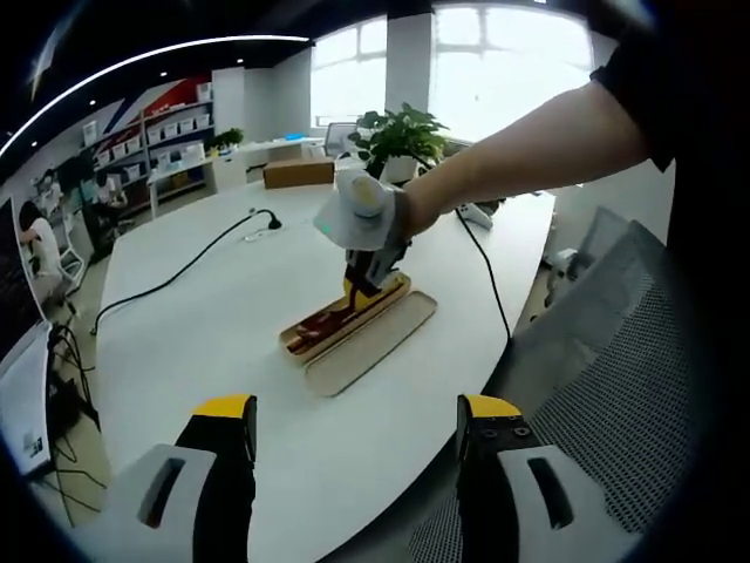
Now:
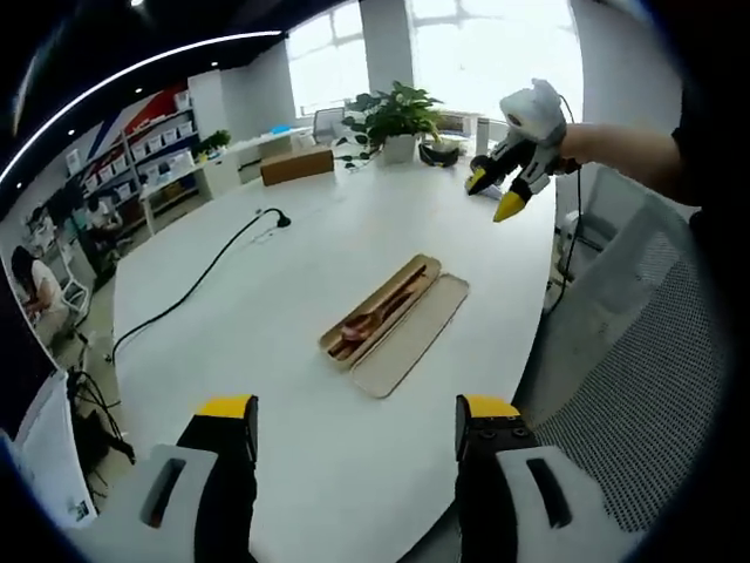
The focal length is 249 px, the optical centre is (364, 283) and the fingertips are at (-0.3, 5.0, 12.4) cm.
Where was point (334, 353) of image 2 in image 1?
[293, 349]
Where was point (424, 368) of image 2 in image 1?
[378, 375]
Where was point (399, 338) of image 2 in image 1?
[357, 344]
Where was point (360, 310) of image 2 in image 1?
[323, 312]
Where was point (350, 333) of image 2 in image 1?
[311, 333]
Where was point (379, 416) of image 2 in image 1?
[327, 414]
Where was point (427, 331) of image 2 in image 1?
[386, 341]
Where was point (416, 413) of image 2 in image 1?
[361, 416]
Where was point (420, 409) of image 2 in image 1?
[365, 414]
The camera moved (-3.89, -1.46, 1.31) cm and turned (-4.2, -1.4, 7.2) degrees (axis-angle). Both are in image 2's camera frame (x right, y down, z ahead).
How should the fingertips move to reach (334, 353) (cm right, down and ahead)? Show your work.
In image 1: (293, 349)
Lens distortion: too large to triangulate
Depth ≈ 30.5 cm
Right of the camera ≈ -3.8 cm
Down from the camera ≈ 8.8 cm
From the fingertips = (right, down, depth) - fingertips = (-3.8, 8.8, 30.5) - (-0.3, 5.0, 12.4) = (-3.5, 3.8, 18.1) cm
Is that point where the fingertips would close? no
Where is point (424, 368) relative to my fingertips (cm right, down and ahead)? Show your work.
In image 1: (378, 375)
Lens distortion: too large to triangulate
Depth ≈ 29.1 cm
Right of the camera ≈ 7.5 cm
Down from the camera ≈ 10.5 cm
From the fingertips = (right, down, depth) - fingertips = (7.5, 10.5, 29.1) - (-0.3, 5.0, 12.4) = (7.8, 5.5, 16.7) cm
Is that point where the fingertips would close? no
